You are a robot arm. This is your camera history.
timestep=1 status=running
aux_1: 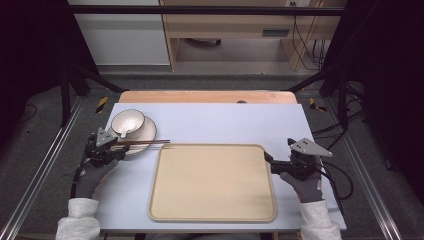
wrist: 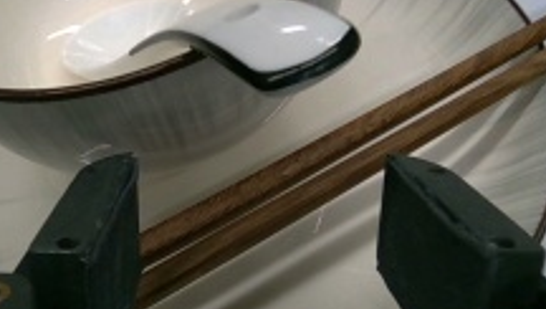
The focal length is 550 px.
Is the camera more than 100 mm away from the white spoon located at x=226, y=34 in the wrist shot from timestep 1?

Nope.

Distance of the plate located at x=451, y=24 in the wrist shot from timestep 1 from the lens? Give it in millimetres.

Approx. 177 mm.

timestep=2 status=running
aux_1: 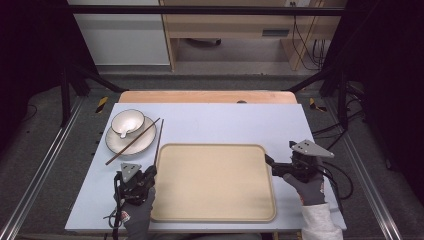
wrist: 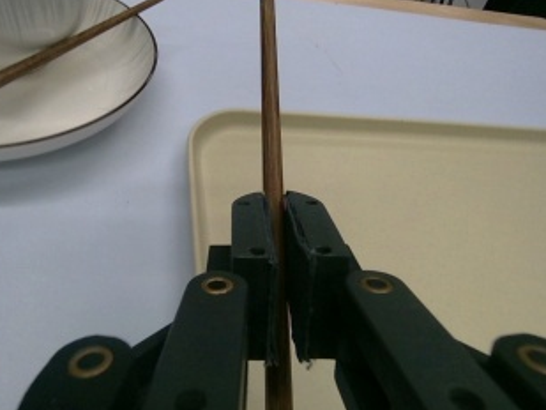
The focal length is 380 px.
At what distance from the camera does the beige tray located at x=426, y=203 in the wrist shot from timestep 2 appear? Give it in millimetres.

Approx. 243 mm.

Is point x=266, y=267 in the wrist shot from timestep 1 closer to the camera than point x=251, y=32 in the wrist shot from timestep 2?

Yep.

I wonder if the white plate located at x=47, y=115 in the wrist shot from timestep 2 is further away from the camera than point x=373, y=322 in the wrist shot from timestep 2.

Yep.

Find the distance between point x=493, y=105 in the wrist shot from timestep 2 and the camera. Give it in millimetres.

Approx. 350 mm.

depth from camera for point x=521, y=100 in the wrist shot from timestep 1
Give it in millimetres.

Approx. 152 mm.

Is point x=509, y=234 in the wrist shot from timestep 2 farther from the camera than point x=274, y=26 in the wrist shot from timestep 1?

Yep.

